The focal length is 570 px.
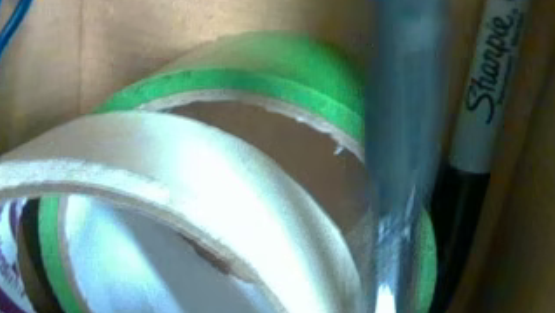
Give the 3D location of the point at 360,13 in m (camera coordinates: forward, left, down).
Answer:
(0.153, -0.023, -0.039)

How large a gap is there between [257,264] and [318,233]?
0.60 inches

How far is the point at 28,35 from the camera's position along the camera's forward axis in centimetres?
17.0

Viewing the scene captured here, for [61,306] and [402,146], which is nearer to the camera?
[402,146]

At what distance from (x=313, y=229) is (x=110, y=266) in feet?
0.199

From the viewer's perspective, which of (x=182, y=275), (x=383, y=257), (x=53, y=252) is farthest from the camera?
(x=182, y=275)

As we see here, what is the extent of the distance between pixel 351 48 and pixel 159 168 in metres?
0.077

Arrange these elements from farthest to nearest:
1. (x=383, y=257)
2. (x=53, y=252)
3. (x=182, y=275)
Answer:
(x=182, y=275)
(x=53, y=252)
(x=383, y=257)

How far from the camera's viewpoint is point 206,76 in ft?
0.378

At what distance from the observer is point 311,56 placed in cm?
13.8

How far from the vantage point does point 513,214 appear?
0.484ft

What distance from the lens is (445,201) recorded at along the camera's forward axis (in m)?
0.155

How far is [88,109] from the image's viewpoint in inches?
6.90

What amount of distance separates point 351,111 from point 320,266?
36 mm

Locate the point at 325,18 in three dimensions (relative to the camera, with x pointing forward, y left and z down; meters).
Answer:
(0.156, -0.014, -0.038)

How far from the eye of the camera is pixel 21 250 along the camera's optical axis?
0.447ft

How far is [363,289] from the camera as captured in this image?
0.106m

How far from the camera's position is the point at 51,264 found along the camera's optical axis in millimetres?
134

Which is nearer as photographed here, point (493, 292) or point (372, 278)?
point (372, 278)

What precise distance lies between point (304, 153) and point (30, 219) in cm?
6.3

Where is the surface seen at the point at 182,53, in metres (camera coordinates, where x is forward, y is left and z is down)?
(0.167, 0.026, -0.029)

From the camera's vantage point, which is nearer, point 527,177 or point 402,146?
point 402,146

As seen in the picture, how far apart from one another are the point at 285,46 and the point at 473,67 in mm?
49
